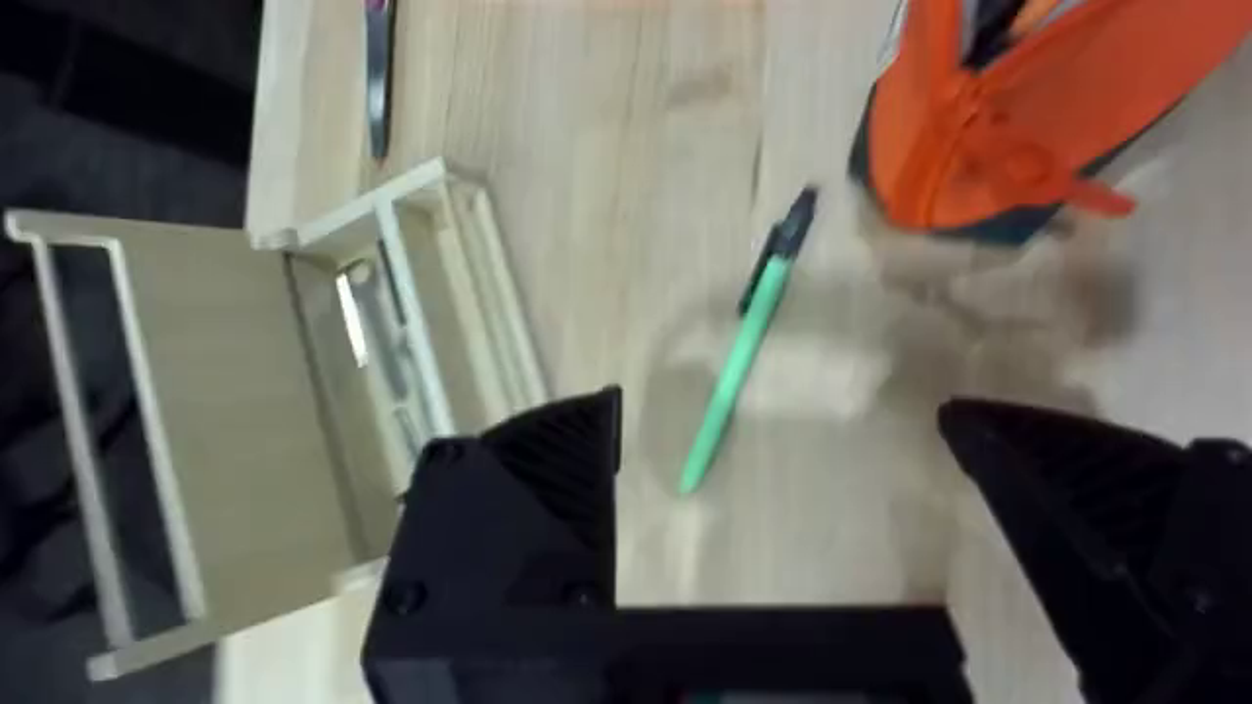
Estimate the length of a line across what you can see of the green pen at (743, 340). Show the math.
Real size ~ 14.9 cm
Edges: (680, 493), (808, 186)
Size in pixels = sqrt((808 - 680)**2 + (493 - 186)**2) = 333 px
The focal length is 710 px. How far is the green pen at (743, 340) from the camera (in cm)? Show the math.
Distance from the camera = focal length * real size / size in pixels = 710 * 14.9 / 333 = 31.8 cm
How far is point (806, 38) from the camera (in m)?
0.32
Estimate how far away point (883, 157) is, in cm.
26.9
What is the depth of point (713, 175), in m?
0.33
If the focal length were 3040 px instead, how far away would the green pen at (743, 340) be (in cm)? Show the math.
Distance from the camera = focal length * real size / size in pixels = 3040 * 14.9 / 333 = 136.0 cm
